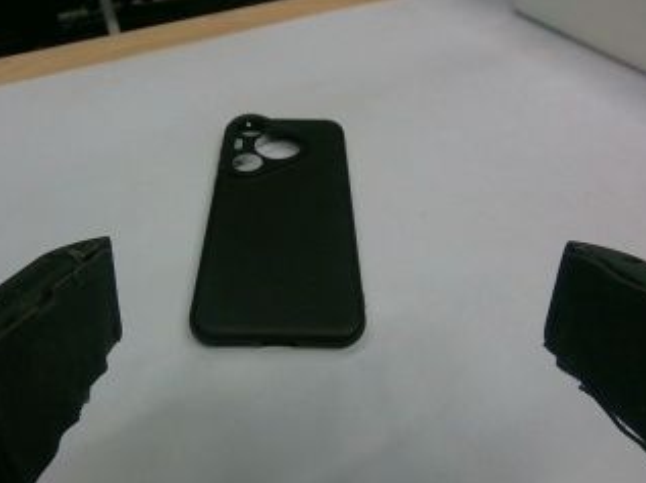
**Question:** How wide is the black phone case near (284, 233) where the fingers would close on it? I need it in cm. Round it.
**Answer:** Close to 8cm.

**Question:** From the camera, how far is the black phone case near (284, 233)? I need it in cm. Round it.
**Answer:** The depth is 23cm.

